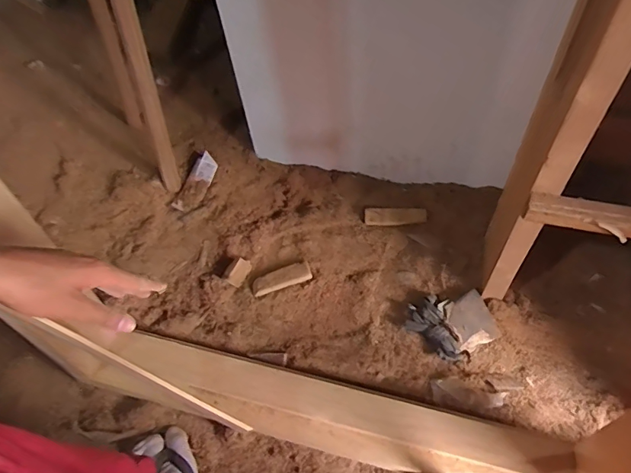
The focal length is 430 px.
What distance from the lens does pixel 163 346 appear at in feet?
2.680

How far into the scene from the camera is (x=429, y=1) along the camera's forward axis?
0.628 meters

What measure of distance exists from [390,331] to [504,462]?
0.270 metres

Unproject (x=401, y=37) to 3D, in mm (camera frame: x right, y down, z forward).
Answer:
(138, -318, 686)

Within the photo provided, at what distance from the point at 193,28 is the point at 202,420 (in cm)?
86.8

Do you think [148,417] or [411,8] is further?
[148,417]

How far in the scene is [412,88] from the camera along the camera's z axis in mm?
771

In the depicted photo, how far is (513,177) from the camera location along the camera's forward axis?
2.193 ft

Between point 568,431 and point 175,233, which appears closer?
point 568,431

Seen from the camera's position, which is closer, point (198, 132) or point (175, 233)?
point (175, 233)

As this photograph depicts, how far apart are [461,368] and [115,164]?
0.923 m

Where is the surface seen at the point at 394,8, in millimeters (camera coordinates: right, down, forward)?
(119, -341, 642)

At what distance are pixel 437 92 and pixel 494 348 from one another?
47.4 cm

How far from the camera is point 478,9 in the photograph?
2.045 feet

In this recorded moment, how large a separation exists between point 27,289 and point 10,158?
34.36 inches

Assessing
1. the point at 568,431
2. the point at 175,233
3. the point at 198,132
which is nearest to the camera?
the point at 568,431

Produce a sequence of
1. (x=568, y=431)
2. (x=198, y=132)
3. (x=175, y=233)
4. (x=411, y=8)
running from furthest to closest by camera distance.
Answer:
1. (x=198, y=132)
2. (x=175, y=233)
3. (x=568, y=431)
4. (x=411, y=8)

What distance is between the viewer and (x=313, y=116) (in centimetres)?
88.8

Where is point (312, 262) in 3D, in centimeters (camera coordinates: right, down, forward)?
(-0.5, 5.1, 86.7)

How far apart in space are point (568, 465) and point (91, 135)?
3.893 ft

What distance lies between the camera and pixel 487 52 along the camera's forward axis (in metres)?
0.666

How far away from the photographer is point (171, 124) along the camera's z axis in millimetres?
1138

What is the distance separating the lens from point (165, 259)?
0.908 metres
